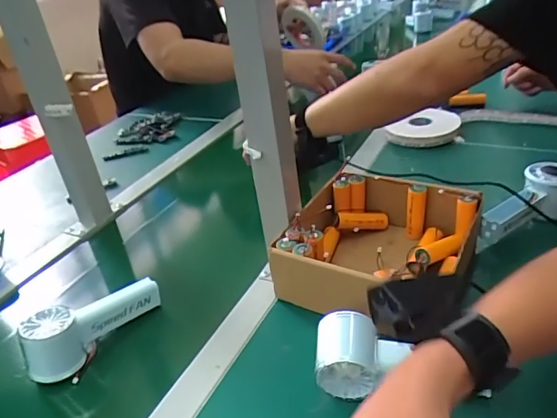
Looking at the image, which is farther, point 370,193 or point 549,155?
point 549,155

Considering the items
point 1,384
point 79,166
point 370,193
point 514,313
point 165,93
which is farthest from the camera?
point 165,93

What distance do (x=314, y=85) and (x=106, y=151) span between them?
1.566 feet

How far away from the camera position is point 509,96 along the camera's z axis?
101.1 centimetres

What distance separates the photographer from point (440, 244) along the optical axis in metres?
0.549

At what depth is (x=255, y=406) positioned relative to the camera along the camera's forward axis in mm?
427

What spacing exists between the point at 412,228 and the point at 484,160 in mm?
317

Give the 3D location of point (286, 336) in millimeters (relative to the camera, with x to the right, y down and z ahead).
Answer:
(9, 133, 493)

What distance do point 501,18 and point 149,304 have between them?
1.739 feet

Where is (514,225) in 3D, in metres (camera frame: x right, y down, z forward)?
(0.290, 0.021, 0.584)

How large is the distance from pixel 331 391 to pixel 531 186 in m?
0.388

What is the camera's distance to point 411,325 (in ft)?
1.023

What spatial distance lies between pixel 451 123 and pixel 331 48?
3.172ft

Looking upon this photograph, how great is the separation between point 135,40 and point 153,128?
0.679 ft

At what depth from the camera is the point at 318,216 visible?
21.39 inches

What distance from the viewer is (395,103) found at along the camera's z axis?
0.606 m

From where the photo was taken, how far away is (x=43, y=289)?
2.859ft

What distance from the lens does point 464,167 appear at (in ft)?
2.752

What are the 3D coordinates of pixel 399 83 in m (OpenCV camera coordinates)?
(0.149, -0.155, 0.586)

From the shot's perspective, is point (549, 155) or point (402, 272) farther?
point (549, 155)

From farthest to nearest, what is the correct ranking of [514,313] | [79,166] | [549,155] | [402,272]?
[549,155], [79,166], [402,272], [514,313]

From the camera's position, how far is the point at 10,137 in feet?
6.977

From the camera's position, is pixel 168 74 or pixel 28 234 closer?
pixel 28 234
